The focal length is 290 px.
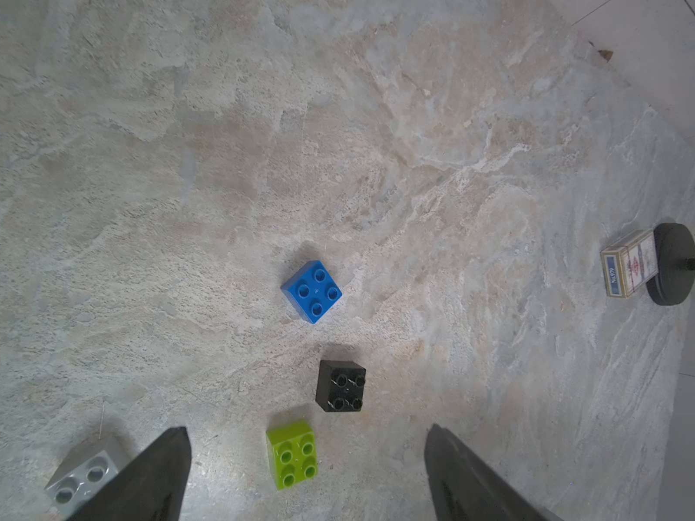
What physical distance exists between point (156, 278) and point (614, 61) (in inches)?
23.07

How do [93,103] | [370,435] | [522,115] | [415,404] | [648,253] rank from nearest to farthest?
[93,103] → [370,435] → [415,404] → [522,115] → [648,253]

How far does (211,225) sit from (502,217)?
11.34 inches

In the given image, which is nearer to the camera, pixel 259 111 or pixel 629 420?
pixel 259 111

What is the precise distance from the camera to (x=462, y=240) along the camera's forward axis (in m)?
0.30

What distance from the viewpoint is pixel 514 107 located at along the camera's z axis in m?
0.34

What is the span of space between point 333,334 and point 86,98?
0.700ft

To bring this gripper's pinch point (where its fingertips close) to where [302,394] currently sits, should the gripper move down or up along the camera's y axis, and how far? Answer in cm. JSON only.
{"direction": "down", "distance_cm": 4.2}

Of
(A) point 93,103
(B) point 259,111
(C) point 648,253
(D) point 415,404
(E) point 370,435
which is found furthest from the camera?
(C) point 648,253

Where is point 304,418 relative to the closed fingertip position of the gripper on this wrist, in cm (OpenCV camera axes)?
(-2.1, 6.0, 12.5)

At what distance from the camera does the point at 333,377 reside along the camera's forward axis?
8.24 inches

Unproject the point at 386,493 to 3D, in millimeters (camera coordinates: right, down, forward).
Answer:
(32, 192, 254)

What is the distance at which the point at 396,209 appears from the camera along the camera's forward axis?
0.26 metres

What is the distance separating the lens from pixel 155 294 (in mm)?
168

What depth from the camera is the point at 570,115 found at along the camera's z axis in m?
0.39

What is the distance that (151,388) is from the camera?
165 millimetres

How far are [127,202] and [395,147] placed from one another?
20.8cm

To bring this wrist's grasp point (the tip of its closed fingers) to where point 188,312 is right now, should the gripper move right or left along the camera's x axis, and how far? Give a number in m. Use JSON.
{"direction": "left", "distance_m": 0.092}

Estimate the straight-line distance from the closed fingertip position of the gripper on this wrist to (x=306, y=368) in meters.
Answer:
0.13

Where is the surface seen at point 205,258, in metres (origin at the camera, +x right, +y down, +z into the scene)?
(-0.095, -0.001, 0.183)

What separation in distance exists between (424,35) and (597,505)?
57.2 cm

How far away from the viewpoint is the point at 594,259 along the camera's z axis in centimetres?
41.5

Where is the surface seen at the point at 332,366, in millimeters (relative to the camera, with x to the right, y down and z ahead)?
(-13, 74, 213)

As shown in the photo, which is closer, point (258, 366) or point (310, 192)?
point (258, 366)

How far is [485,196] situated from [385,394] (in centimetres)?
20.7

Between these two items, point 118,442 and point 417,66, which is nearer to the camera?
point 118,442

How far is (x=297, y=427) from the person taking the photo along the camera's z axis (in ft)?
0.68
